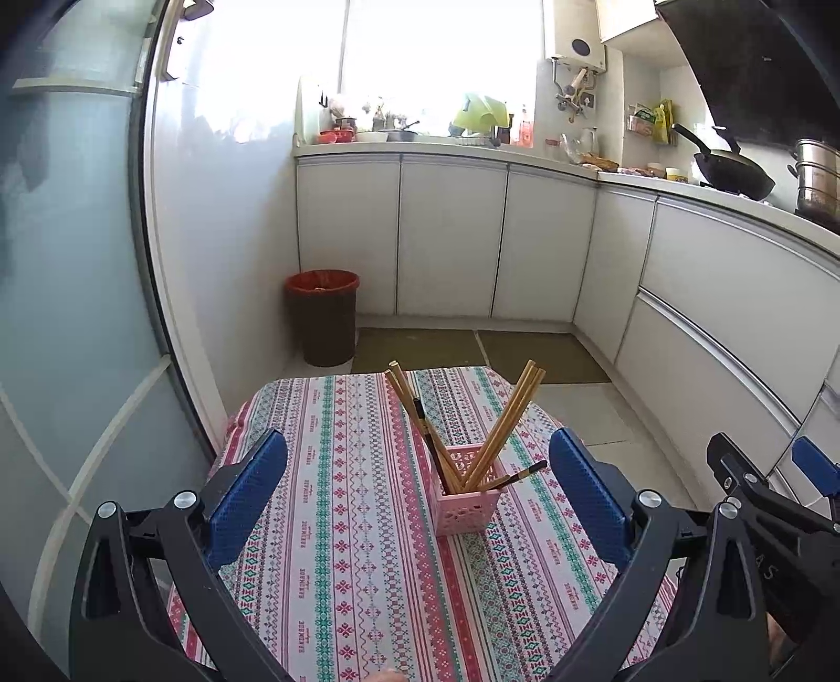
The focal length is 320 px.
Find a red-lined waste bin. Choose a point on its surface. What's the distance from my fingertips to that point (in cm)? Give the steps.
Where the fingertips would meet: at (419, 427), depth ≈ 13.1 cm
Red-lined waste bin: at (322, 297), depth ≈ 100.2 cm
Ahead = object depth - fingertip depth = 100.2 - 13.1 = 87.1 cm
Right of the fingertips ≈ -31.5 cm
Down from the fingertips ≈ -18.2 cm
Straight-line distance = √(ahead² + right² + down²) = √(87.1² + (-31.5)² + (-18.2)²) = 94.4 cm
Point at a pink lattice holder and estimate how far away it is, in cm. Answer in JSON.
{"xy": [465, 512], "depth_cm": 33.7}
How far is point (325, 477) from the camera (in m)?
0.435
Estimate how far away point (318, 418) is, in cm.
54.0
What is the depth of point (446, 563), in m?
0.326
